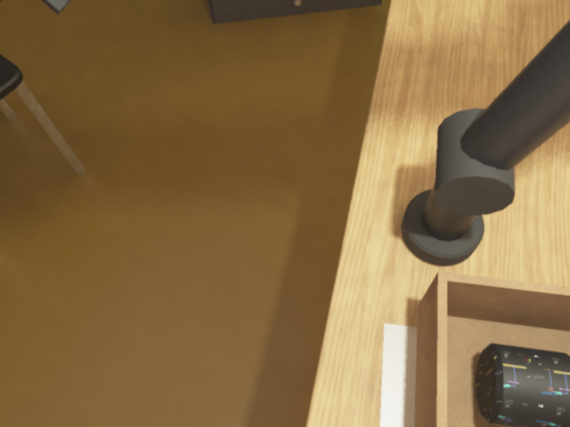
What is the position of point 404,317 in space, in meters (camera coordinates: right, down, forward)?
(0.155, 0.134, 0.657)

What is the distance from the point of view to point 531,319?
24.37 inches

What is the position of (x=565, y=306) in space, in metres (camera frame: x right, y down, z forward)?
(0.313, 0.104, 0.566)

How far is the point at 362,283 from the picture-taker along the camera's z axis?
68.1 cm

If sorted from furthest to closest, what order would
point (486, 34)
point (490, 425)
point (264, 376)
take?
point (264, 376)
point (486, 34)
point (490, 425)

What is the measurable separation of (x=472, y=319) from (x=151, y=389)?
1001mm

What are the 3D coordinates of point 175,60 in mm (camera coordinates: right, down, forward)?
(-423, -591, 1953)

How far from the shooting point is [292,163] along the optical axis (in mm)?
1703

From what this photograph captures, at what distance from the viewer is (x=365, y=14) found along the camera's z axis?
2026mm

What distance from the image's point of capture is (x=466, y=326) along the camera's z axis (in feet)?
2.11

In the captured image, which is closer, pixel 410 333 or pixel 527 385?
pixel 527 385

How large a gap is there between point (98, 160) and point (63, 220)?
0.790 ft

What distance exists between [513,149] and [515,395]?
0.25 m

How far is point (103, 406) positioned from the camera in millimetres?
1357

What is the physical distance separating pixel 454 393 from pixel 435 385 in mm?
122

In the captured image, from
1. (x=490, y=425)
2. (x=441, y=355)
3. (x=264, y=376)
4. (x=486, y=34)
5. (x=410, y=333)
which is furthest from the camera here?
(x=264, y=376)

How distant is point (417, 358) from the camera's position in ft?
2.05

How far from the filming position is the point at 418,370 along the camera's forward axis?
0.61 metres

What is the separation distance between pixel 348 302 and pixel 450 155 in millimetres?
240

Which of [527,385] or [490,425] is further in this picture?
[490,425]

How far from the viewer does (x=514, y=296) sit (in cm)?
56.3

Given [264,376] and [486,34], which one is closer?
[486,34]

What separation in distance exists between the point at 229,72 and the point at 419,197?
4.494 feet
